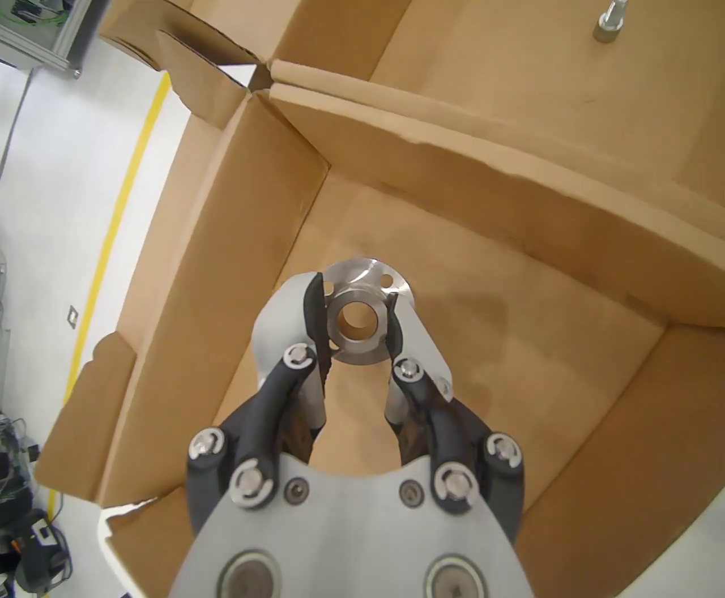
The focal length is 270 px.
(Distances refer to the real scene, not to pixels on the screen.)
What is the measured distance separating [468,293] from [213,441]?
133 mm

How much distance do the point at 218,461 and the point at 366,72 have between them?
0.705 ft

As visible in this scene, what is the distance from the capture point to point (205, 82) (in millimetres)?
149

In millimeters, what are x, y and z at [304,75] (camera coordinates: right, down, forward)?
(-21, -98, 113)

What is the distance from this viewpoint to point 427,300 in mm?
156

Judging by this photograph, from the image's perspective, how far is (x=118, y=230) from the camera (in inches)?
56.74

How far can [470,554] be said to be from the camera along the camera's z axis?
0.048 m

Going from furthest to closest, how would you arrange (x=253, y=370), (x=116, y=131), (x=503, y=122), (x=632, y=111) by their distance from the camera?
(x=116, y=131) → (x=253, y=370) → (x=632, y=111) → (x=503, y=122)

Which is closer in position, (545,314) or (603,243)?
(603,243)

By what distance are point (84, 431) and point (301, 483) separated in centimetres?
29.7

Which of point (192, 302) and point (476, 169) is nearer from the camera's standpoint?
point (476, 169)

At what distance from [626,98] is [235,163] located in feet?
0.656

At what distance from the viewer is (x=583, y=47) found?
0.409ft

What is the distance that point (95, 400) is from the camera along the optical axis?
0.258 meters

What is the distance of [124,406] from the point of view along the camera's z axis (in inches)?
6.82

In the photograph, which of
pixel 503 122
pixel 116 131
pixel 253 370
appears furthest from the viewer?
pixel 116 131

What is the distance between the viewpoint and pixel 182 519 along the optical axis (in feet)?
0.686

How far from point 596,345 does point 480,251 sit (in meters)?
0.071

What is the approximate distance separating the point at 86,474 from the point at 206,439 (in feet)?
0.807

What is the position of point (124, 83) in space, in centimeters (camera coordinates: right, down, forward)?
(-135.0, -129.1, 145.0)

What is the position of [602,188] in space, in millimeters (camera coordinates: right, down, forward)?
(72, -33, 74)

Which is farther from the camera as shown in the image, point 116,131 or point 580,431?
point 116,131

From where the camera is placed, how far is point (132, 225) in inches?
54.72
